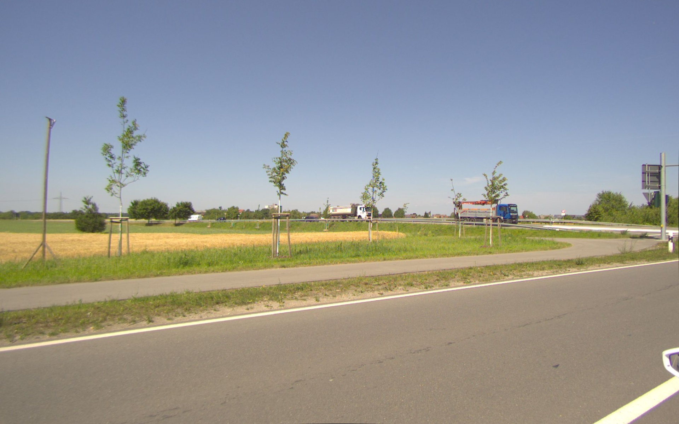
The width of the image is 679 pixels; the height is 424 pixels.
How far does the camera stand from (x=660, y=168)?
2562 cm

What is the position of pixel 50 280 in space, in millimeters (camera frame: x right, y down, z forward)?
(-7239, 1581, 8652)

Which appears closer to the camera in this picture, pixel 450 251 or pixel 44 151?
pixel 44 151

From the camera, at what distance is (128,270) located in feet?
33.0

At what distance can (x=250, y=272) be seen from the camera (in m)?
9.85

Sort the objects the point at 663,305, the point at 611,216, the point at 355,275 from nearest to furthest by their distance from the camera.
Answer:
the point at 663,305
the point at 355,275
the point at 611,216

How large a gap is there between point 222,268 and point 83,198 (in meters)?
67.2

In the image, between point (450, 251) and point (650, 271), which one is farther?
point (450, 251)

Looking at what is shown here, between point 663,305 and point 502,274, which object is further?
point 502,274

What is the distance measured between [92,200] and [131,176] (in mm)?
59691

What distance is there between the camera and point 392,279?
25.4 feet

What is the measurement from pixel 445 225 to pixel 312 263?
3924 cm

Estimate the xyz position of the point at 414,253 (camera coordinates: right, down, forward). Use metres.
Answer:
(3.11, 1.60, 14.93)

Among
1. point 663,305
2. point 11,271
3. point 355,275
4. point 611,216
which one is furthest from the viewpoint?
point 611,216

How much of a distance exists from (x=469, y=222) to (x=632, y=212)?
120ft

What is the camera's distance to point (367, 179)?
80.1 ft

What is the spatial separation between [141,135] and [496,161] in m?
18.6

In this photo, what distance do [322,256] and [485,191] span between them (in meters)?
11.8

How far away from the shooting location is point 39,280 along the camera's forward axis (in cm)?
867

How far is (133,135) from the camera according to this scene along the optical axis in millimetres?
15535

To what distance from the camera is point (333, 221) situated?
234ft

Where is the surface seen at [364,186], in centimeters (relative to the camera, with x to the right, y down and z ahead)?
(165, -196, 2529)

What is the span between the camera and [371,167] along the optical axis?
2439cm
